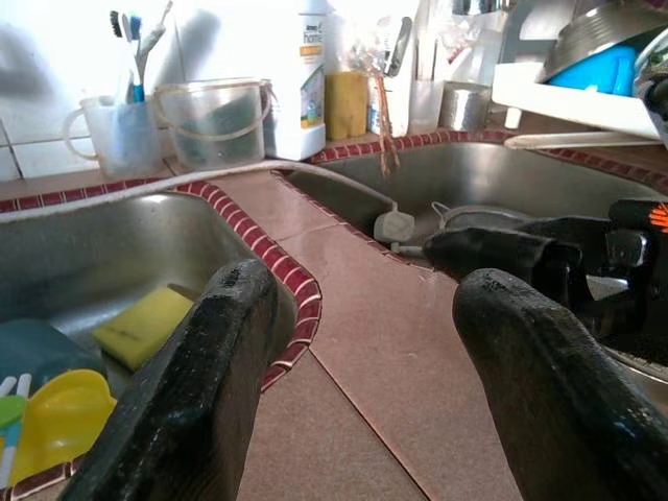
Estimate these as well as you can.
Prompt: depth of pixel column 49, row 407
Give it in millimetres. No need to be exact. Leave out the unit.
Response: 307

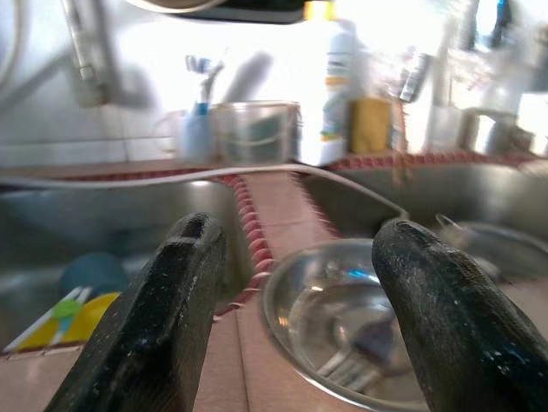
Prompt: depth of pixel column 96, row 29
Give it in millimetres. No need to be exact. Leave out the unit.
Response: 497

